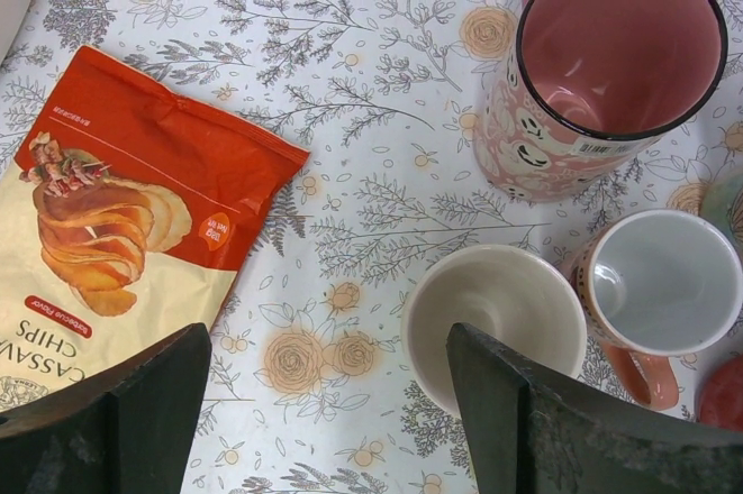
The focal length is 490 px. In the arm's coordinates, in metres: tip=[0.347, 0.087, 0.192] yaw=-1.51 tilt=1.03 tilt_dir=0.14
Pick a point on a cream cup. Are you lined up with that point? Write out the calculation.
Cream cup: at (492, 318)
Where the gripper would land if lowered vertically: (367, 342)
Gap right in the picture: about 0.082 m
Gap up in the picture: about 0.015 m
Picture right, in the arm's axes = (cos(yaw), sin(yaw)) = (cos(-1.51), sin(-1.51)) = (0.061, -0.998)
Picture up, in the arm's axes = (-sin(yaw), cos(yaw)) = (0.998, 0.061)
Move = gap right * picture right + gap up * picture up = 0.082 * (0.061, -0.998) + 0.015 * (0.998, 0.061) = (0.020, -0.081) m
Target = tip + move = (0.347, 0.087) + (0.020, -0.081) = (0.367, 0.006) m
Distance to move = sqrt(0.020^2 + (-0.081)^2) = 0.083 m
Lined up (within 0.02 m)? 0.083 >= 0.02, so no
